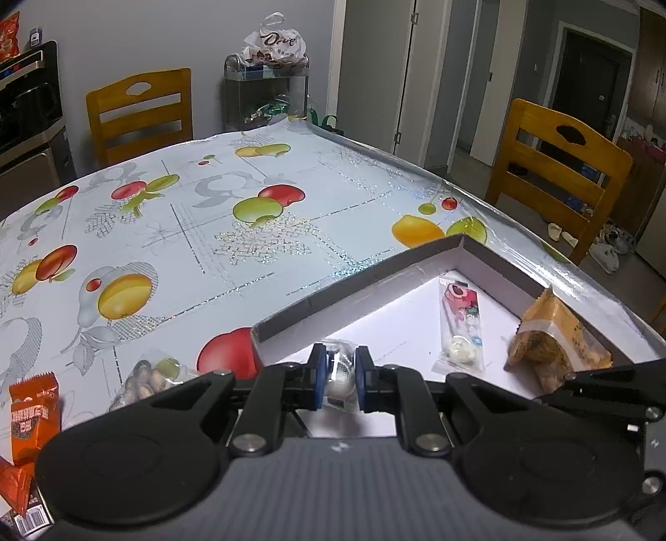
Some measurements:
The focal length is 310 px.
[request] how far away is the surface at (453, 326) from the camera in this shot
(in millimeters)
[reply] 209
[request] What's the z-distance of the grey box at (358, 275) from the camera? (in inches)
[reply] 8
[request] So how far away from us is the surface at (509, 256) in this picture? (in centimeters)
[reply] 27
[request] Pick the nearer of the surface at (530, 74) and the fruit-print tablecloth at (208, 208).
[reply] fruit-print tablecloth at (208, 208)
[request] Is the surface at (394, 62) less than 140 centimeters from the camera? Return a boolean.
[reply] False
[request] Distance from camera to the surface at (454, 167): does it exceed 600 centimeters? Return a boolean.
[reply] False
